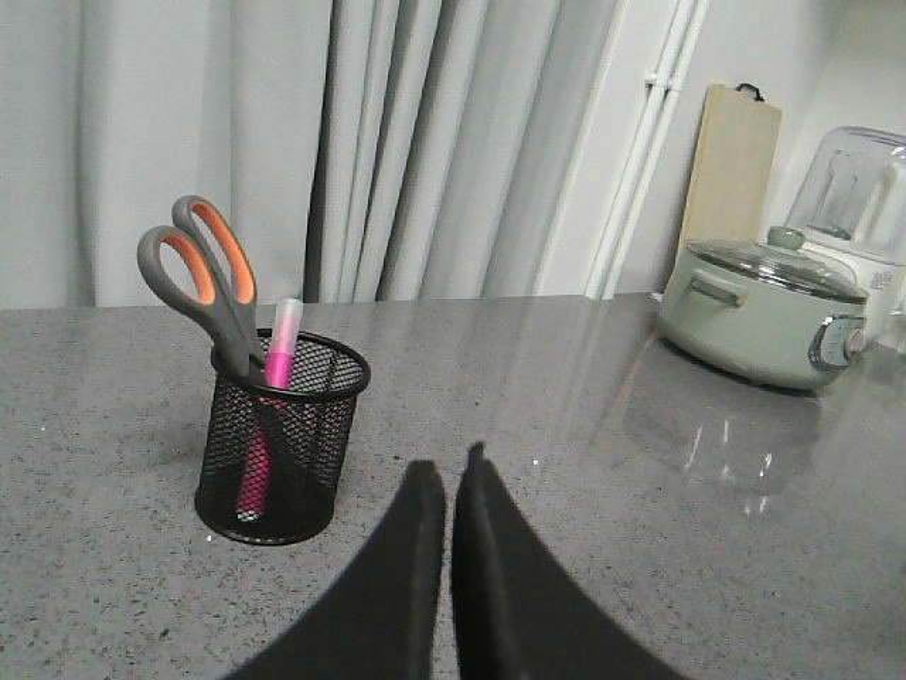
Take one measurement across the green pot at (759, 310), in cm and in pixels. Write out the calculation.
Physical span ≈ 20.4 cm
Opposite edges: (741, 375), (798, 233)
Span in pixels = sqrt((798 - 741)^2 + (375 - 233)^2) = 153 px
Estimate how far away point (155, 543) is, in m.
0.367
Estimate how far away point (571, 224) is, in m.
1.035
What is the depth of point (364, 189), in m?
0.776
